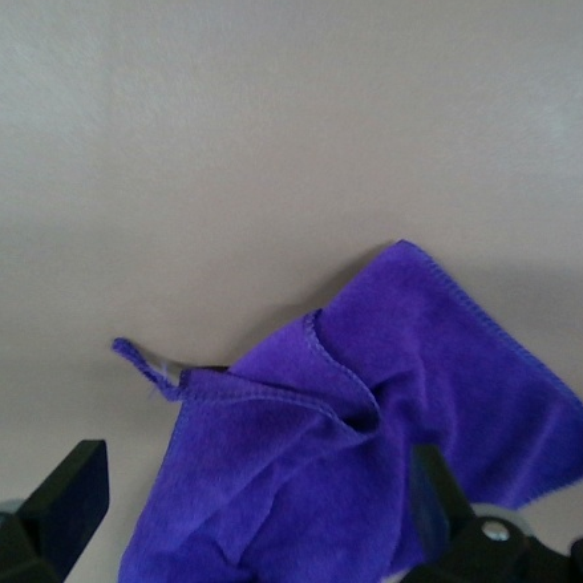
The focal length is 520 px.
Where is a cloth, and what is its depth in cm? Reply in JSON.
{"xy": [282, 484], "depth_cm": 26.4}
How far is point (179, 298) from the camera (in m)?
0.253
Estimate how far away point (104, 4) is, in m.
0.229
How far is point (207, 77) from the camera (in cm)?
23.5
